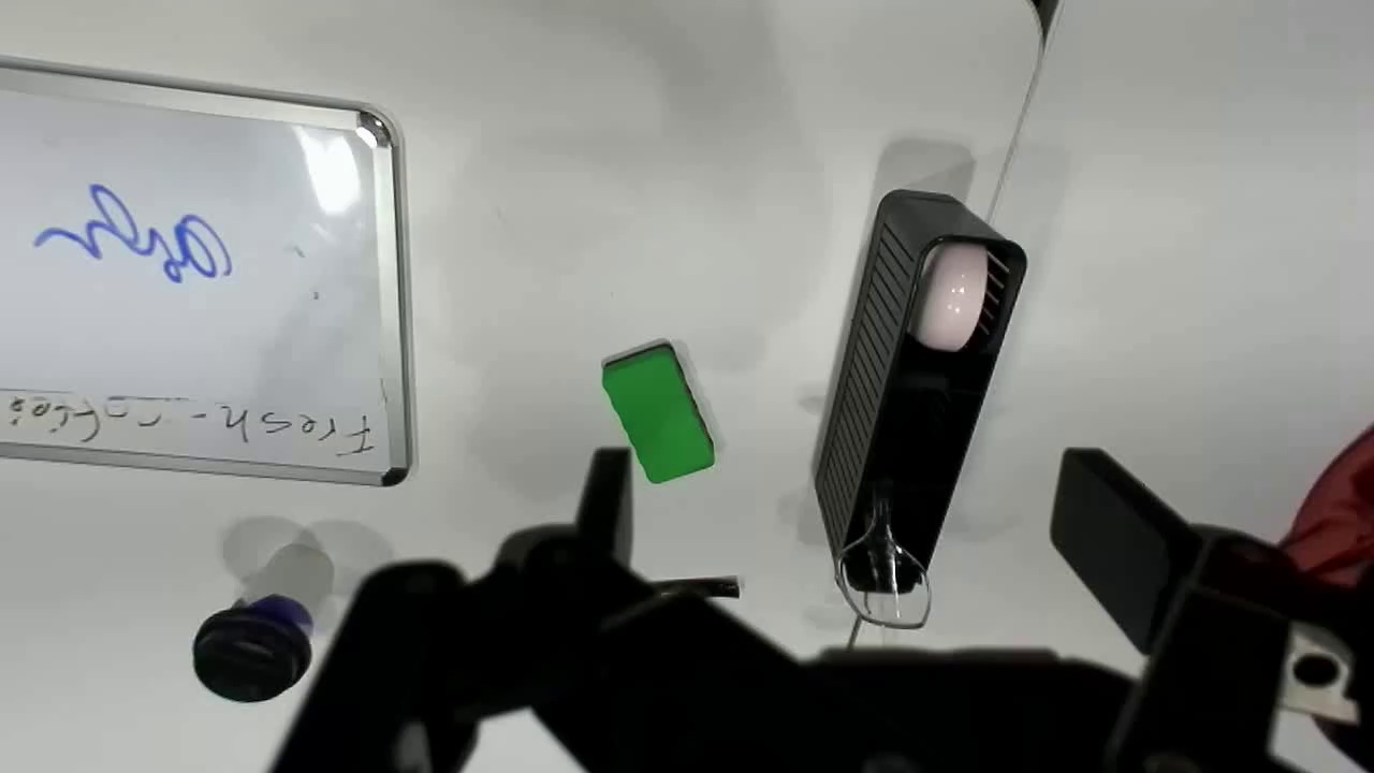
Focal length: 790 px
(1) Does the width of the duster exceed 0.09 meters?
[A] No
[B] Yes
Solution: A
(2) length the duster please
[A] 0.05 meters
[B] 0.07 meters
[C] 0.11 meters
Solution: C
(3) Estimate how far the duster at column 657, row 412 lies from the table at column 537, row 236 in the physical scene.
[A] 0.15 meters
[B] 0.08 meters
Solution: A
